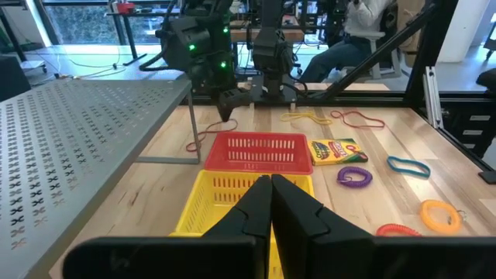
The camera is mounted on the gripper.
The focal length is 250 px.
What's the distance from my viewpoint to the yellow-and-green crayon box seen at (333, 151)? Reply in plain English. I'd say 18.4 in.
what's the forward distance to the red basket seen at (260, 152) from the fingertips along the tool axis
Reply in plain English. Around 12.7 in forward.
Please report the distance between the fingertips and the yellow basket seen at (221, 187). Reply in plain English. That's about 10.2 in.
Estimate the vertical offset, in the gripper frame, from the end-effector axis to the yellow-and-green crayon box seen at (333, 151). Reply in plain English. You'd move 4.8 in down.
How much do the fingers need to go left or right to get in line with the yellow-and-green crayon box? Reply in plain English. 5.7 in to the right, roughly.
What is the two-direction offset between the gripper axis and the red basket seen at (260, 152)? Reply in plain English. Move 0.3 in to the right and 4.6 in down.
